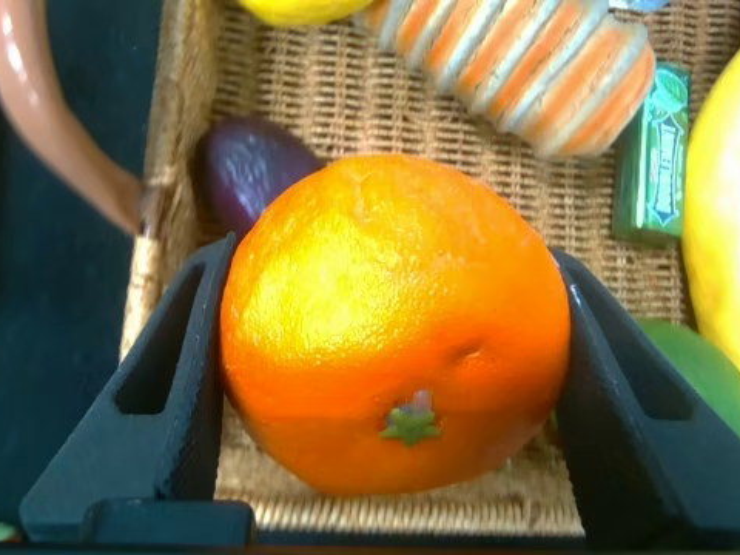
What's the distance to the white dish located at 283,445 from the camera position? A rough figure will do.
The camera can't see the white dish from here.

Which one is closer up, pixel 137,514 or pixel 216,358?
Pixel 137,514, by the look of it.

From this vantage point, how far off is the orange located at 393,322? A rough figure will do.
Approximately 8 cm.

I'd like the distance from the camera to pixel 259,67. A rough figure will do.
Close to 23 cm.

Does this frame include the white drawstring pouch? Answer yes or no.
no

